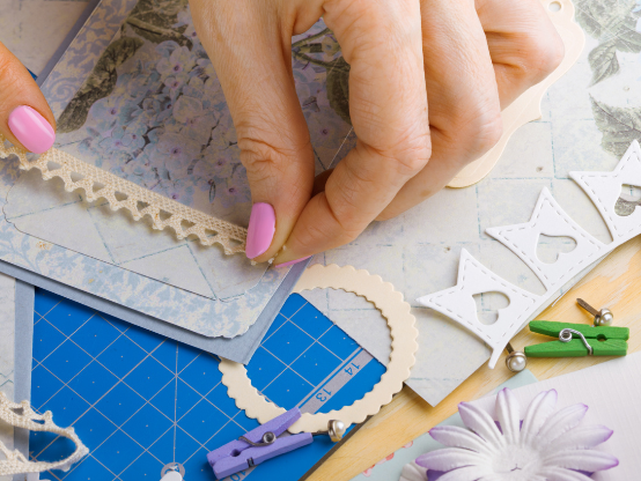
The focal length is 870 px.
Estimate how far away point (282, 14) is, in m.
0.228
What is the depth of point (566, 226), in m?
0.255
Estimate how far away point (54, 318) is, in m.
0.257
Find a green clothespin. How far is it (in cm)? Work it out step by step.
Location: (577, 340)
Edges: (527, 346), (626, 341)
Size in the image = √((626 − 527)² + (346 − 341)²) = 99 px
Real size ≈ 2.8 cm
Distance from the camera = focal length × real size ÷ size in the image = 870 × 2.8 ÷ 99 = 24.6 cm
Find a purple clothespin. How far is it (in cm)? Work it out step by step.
Location: (258, 445)
Edges: (212, 467), (309, 433)
Size in the image = √((309 − 212)² + (467 − 433)²) = 103 px
Real size ≈ 2.9 cm
Distance from the camera = focal length × real size ÷ size in the image = 870 × 2.9 ÷ 103 = 24.5 cm
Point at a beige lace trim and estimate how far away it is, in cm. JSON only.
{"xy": [100, 183], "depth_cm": 26.0}
